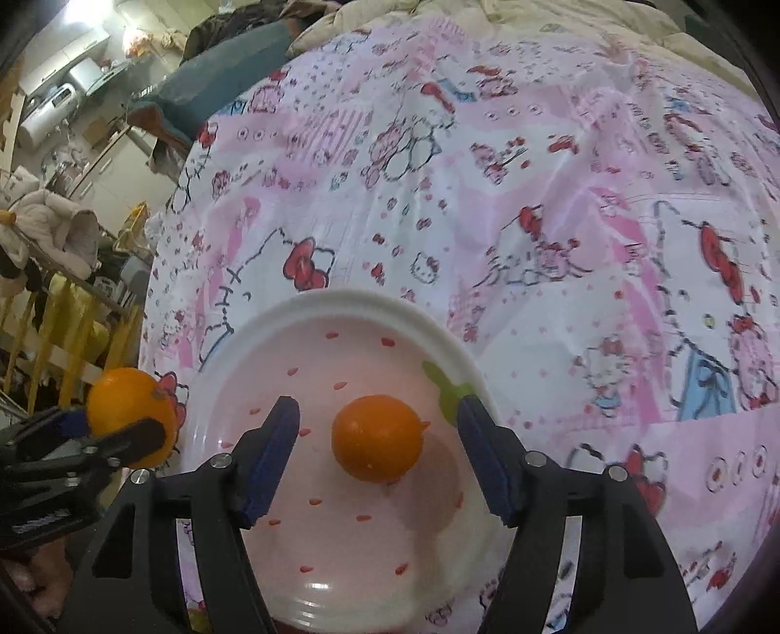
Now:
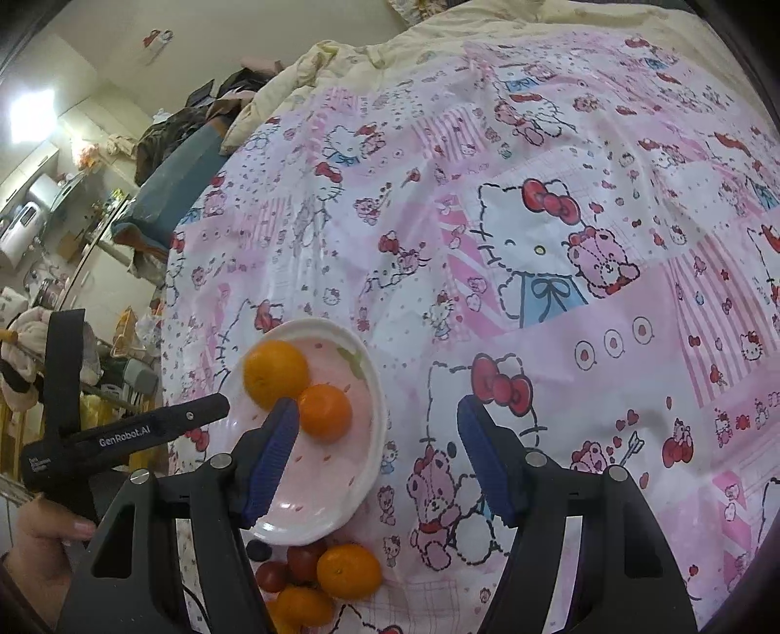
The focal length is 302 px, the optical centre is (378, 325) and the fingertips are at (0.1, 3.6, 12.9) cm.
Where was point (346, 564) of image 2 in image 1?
out of view
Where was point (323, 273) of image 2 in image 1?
[418, 227]
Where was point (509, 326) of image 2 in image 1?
[668, 414]
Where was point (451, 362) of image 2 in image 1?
[608, 454]
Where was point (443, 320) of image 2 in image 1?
[612, 385]
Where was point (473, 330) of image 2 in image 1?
[637, 409]
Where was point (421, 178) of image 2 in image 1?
[579, 151]
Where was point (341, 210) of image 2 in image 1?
[454, 148]
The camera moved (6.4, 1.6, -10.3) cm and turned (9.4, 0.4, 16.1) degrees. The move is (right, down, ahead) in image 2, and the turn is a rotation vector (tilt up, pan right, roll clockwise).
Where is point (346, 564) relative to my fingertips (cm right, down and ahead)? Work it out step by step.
In image 1: out of view, so can't triangulate
Depth: about 14.8 cm
Right of the camera: about -2.0 cm
Down from the camera: about 15.4 cm
Offset = (right, down, depth) - fingertips = (-2.0, 15.4, 14.8) - (0.1, 3.6, 12.9) = (-2.1, 11.8, 1.9) cm
Between the fingers? no
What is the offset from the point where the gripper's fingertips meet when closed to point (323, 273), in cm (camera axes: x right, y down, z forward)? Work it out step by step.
In image 1: (418, 227)
Lens distortion: small
Corrected for the turn = (418, 227) rotated by (-9.4, -0.4, -16.1) degrees = (393, 272)
Shift in x = 393 - 323 = 70 px
Pixels from centre = 393 - 378 = 15 px
Depth = (focal length * move right - pixels from centre * move ahead) / shift = (302 * 6.4 - 15 * (-10.3)) / 70 = (1932.8 - (-154.5)) / 70 = 2087.3 / 70 = 29.8 cm
Right of the camera = (x - centre x) * depth / focal length = (323 - 378) * 29.8 / 302 = -5.4 cm
Down from the camera = (y - centre y) * depth / focal length = (273 - 325) * 29.8 / 302 = -5.1 cm
Offset = (right, down, depth) - fingertips = (-5.4, -5.1, 29.8) - (0.1, 3.6, 12.9) = (-5.5, -8.7, 16.9) cm
Between the fingers? no
